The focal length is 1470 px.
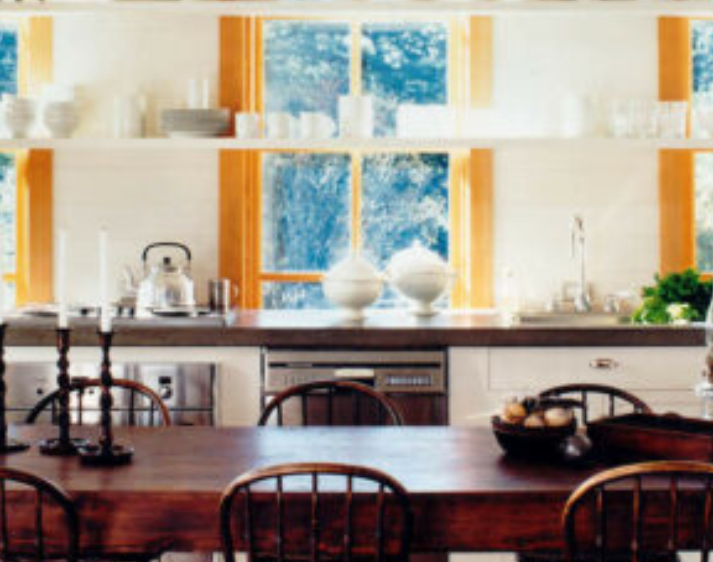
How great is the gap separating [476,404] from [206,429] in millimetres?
1294

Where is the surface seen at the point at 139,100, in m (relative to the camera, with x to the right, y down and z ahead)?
(-0.84, -0.70, 5.68)

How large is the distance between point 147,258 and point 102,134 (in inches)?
20.3

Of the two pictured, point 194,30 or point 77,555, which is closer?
point 77,555

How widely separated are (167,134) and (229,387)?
111 centimetres

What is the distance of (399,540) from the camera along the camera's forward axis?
10.6ft

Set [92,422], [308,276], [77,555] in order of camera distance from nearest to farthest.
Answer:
[77,555] → [92,422] → [308,276]

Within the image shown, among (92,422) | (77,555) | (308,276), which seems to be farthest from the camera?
(308,276)

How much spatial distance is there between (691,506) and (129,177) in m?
3.22

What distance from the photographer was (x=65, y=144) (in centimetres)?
560

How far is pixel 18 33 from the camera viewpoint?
5.92 metres

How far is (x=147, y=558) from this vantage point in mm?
3935

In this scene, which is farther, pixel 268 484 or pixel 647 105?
pixel 647 105

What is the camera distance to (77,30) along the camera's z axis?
19.1ft

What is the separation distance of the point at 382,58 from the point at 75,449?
2719mm

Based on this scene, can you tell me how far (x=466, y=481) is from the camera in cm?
332

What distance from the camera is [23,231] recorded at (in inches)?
232

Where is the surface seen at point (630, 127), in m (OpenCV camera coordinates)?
(1.04, -0.58, 5.59)

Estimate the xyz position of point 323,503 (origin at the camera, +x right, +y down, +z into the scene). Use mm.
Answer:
(-74, 492, 3230)

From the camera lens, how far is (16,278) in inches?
233

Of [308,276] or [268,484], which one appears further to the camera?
[308,276]

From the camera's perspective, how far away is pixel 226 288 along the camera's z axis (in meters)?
5.62

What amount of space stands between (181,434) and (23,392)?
1246mm
